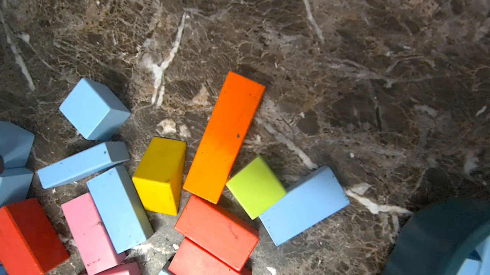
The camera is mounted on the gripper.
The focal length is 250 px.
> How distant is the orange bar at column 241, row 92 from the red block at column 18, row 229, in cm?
19.9 centimeters
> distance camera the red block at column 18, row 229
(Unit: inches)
7.6 inches
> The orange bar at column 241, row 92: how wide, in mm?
28 millimeters
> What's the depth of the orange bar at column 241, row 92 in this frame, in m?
0.178 meters
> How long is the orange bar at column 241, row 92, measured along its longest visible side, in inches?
3.5 inches
